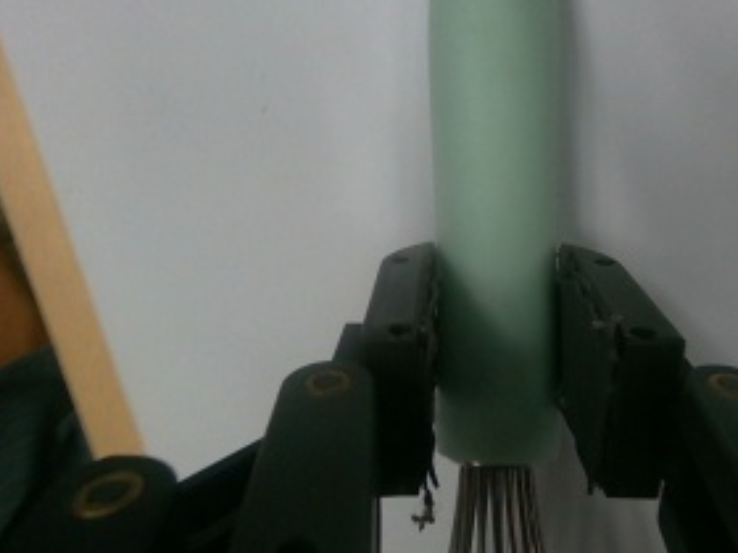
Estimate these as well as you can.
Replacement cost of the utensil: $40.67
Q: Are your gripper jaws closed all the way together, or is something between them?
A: They are not closed all the way, as the green handle is between them.
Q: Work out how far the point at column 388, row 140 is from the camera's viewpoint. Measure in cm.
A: 12.7 centimetres
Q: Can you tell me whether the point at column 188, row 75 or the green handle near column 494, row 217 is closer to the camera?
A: the green handle near column 494, row 217
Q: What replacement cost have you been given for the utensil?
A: $40.67
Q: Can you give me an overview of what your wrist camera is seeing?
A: My dark gripper jaws are on either side of a pale green, rounded handle with several thin metal wires coming out of its lower end. Behind it is a plain, whitish surface. Along the left side there is a light wood-coloured strip, with something dark and an orange-brown patch beyond it.
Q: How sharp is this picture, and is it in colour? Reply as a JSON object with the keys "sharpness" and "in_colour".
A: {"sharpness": "soft", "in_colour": true}
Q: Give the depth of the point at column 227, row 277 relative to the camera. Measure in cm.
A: 13.8 centimetres
